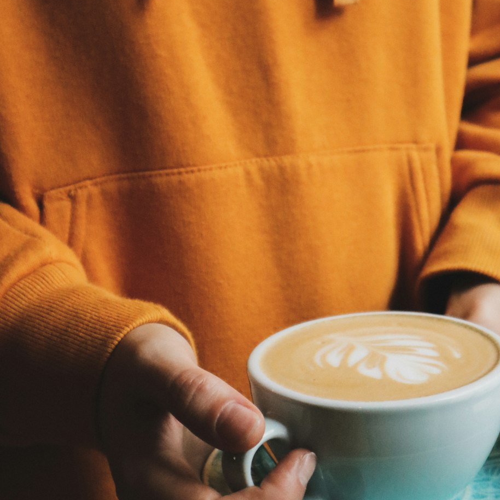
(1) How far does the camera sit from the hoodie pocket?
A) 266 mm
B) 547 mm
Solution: B)
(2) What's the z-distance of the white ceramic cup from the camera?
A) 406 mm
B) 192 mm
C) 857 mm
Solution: A)
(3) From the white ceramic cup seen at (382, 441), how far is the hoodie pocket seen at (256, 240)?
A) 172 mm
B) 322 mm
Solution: A)
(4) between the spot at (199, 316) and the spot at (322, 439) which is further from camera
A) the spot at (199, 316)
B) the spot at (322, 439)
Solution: A)
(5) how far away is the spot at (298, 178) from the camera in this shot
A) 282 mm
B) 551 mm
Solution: B)
